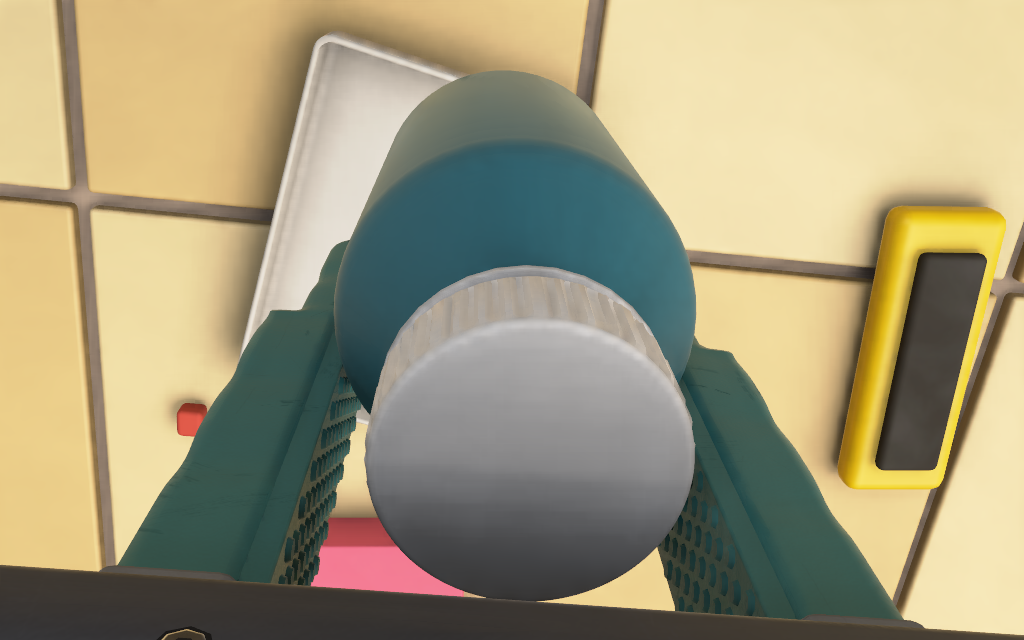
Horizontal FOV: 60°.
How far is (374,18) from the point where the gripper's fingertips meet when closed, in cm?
26.5

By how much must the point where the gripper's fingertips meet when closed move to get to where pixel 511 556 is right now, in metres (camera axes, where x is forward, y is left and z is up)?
(-0.104, -0.004, -0.032)

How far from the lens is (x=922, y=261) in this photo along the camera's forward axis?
1.488 ft

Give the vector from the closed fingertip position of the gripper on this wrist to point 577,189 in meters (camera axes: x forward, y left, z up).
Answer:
(-0.084, -0.013, 0.014)

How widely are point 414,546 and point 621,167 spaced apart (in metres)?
0.066

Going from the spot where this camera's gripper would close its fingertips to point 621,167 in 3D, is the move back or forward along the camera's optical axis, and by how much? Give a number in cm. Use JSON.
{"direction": "back", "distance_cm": 7.3}

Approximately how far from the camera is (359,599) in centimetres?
7.6

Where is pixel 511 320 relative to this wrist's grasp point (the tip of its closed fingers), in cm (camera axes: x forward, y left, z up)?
(-11.5, -0.4, -0.4)

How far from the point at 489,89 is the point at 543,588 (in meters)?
0.107

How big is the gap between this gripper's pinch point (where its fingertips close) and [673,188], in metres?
0.277

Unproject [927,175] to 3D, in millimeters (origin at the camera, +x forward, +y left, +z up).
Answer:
(465, -219, 76)

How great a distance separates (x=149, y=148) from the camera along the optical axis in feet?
1.456

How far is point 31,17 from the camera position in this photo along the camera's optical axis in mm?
418

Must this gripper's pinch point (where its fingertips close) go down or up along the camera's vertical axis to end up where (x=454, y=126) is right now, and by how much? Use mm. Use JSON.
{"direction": "up", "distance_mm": 28}

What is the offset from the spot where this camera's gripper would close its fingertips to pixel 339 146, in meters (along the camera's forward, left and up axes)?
(0.235, 0.083, 0.083)

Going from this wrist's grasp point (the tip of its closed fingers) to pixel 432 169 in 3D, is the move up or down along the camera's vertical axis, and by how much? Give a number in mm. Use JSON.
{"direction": "up", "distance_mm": 18}

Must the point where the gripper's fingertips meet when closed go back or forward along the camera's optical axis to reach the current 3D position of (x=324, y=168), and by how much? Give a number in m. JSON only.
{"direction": "forward", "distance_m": 0.239}

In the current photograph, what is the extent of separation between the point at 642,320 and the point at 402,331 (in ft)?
0.099

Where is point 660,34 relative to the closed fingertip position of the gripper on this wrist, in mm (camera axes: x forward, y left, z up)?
(224, -77, 136)

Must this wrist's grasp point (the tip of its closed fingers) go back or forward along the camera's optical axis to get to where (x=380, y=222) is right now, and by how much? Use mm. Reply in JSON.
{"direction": "back", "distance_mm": 80}
